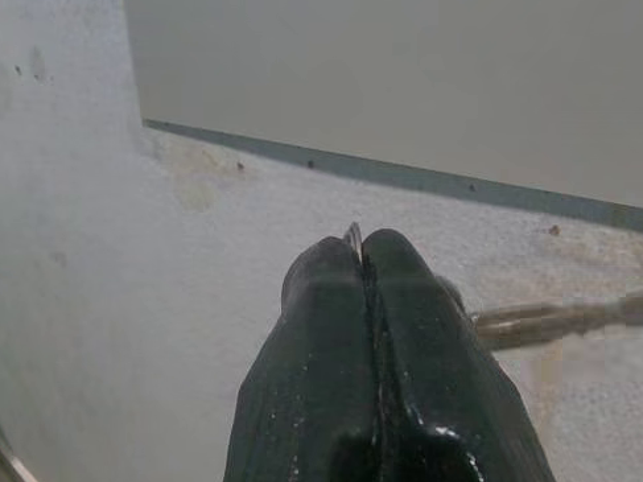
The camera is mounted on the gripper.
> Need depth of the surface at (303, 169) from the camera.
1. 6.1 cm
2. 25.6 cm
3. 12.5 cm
2
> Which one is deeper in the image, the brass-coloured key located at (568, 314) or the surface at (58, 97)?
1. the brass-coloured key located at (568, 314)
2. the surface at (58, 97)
2
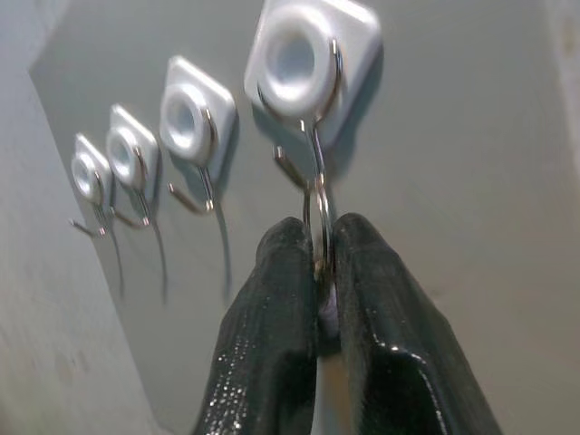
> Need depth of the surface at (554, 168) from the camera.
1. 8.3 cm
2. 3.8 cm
1
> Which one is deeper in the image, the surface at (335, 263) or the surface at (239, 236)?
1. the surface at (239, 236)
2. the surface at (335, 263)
1
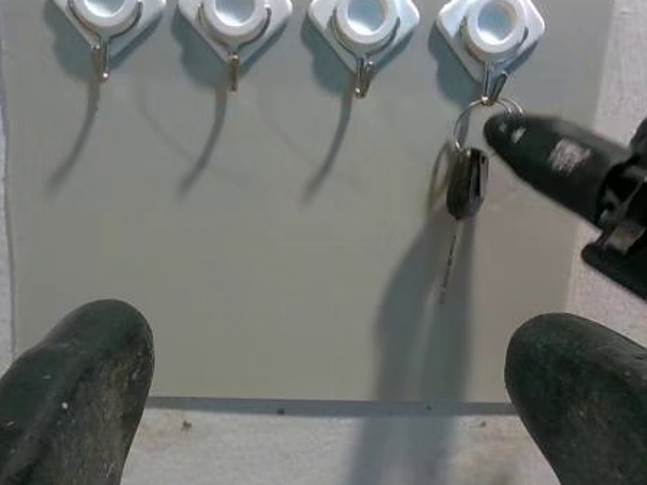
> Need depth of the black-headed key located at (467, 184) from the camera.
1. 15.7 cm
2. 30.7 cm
2
